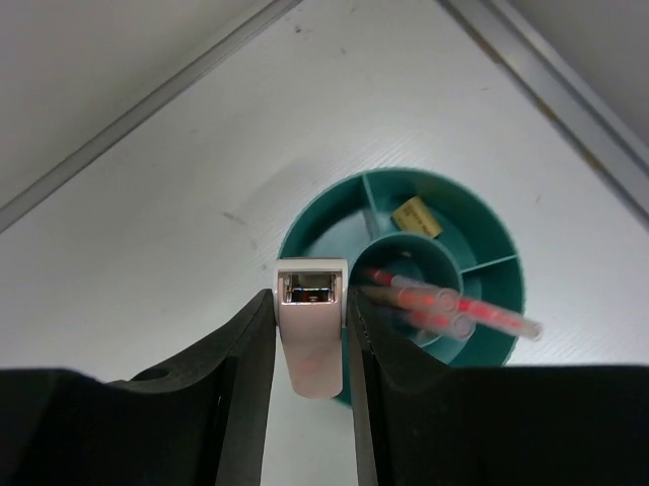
what's the real distance the point at (391, 377) to the point at (553, 292)
In meters, please. Just the number. Answer: 0.31
Is the point at (428, 129) in excess of 0.2 m from the lens? Return a boolean. Answer: true
Which is nearer in depth, the point at (558, 270) or the point at (391, 377)? Answer: point at (391, 377)
I'd like the distance from the camera to the point at (553, 292). In meters, please. Just the number. Answer: 0.32
How far off is the point at (188, 329) from whoever took this picture in meters? Just the number. Answer: 0.33
the camera and the point at (198, 284) less than 0.7 m apart? Return a boolean. Answer: true
The point at (558, 270) from the point at (198, 284), distance in meters? Just the number. Answer: 0.30
